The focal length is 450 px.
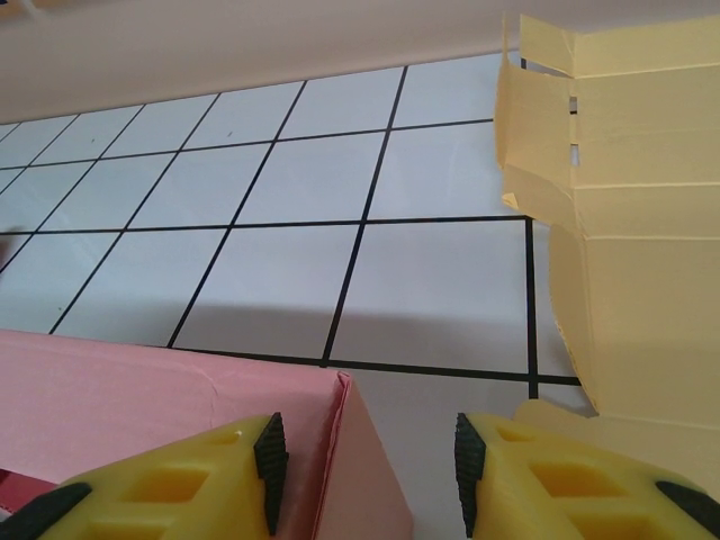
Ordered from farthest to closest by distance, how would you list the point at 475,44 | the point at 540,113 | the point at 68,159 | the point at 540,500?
the point at 68,159
the point at 475,44
the point at 540,113
the point at 540,500

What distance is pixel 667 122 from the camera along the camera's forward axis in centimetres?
26.5

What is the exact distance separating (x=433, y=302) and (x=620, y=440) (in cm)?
10.3

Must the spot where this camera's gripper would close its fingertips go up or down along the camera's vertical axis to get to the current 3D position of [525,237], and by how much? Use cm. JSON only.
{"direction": "up", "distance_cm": 5.5}

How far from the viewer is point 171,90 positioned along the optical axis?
50.3cm

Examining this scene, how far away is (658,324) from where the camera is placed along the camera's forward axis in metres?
0.192

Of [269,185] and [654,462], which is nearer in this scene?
[654,462]

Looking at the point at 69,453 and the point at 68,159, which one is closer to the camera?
the point at 69,453

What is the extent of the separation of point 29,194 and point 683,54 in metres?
0.555

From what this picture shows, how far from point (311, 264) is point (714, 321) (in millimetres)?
202

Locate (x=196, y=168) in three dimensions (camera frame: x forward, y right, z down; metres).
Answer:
(0.382, -0.141, -0.092)

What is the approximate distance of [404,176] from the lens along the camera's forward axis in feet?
0.999

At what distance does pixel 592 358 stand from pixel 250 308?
0.594ft

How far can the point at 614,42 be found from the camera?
29.9cm

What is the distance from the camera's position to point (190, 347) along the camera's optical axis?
257mm

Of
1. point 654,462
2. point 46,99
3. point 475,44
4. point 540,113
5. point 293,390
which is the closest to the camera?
point 293,390

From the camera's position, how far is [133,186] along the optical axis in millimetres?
389

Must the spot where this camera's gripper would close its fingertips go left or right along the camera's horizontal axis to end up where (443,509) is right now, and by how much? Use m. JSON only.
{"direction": "right", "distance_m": 0.031}

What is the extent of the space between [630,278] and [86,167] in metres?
0.472

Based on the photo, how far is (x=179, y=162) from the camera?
0.394 m

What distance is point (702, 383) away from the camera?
168mm

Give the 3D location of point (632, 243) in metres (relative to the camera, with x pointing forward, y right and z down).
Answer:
(0.223, 0.138, -0.016)

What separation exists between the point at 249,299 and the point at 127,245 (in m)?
0.133

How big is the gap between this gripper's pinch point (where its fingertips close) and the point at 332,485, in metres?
0.013

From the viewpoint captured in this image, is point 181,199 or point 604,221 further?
point 181,199

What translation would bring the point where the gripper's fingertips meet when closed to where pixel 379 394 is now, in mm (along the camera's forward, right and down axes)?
(116, 7, 22)

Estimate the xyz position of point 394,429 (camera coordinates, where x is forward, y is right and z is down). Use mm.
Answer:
(197, 15, 68)
